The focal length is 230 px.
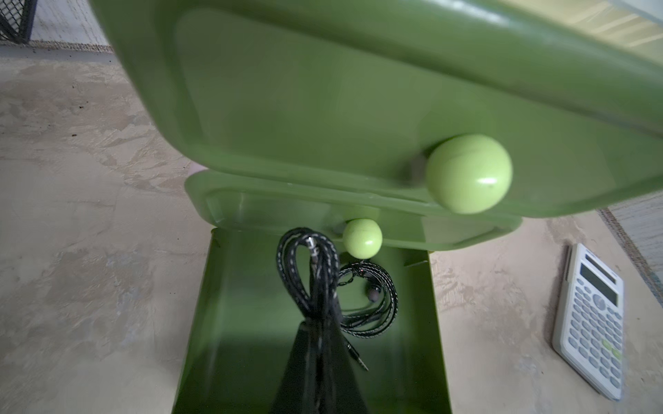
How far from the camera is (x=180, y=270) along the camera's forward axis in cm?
20.8

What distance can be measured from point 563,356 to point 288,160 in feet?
1.271

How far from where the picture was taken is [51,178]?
0.212 meters

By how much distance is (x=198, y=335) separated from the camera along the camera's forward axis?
0.164 metres

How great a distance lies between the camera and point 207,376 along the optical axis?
0.587 ft

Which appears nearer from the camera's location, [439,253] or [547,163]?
[547,163]

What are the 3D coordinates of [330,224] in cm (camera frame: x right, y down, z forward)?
(0.6, 1.3, 14.2)

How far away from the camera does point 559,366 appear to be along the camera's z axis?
0.267 m

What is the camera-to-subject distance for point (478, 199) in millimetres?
67

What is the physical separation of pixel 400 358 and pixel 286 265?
19.5 centimetres

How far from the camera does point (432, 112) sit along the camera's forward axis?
61 millimetres

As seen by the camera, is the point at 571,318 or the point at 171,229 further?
the point at 571,318

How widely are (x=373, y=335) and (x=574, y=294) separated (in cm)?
28.6

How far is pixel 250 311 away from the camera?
0.206 m

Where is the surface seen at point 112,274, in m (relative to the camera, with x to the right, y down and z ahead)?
(-0.175, 0.057, 0.195)

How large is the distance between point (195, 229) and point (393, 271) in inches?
8.07

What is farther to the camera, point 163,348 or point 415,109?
point 163,348
